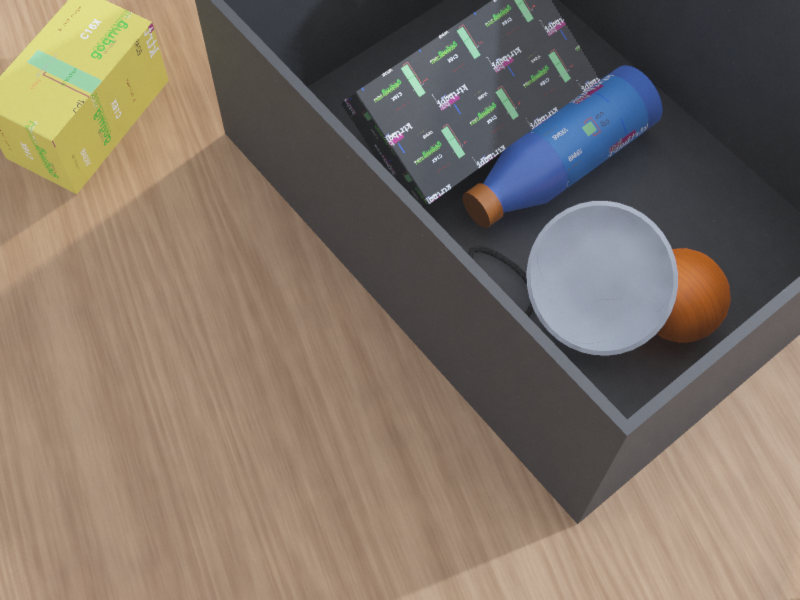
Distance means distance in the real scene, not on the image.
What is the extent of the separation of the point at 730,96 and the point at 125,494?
20.36 inches

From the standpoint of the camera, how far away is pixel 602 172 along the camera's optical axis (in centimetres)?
84.8

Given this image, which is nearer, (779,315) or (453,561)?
(779,315)

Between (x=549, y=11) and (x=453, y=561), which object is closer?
(x=453, y=561)

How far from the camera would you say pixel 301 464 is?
0.74 metres

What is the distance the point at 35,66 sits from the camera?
804 millimetres

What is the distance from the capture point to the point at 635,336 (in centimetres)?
74.0

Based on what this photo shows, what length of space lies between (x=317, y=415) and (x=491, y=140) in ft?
0.76

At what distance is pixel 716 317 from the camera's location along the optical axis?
0.74 metres

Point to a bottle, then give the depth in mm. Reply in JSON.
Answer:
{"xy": [567, 145], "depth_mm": 799}

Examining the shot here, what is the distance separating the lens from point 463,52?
79.0 cm

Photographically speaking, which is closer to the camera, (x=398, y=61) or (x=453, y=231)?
(x=453, y=231)

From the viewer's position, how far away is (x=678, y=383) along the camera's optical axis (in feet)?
1.93

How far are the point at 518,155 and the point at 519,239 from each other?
64mm

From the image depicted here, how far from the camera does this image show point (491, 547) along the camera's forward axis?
71.9 centimetres

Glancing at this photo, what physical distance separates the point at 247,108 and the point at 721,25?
0.34 metres

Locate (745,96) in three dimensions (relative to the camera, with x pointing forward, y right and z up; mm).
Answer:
(806, 252, 148)

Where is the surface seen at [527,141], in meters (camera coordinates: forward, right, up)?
(0.800, 0.092, 0.115)
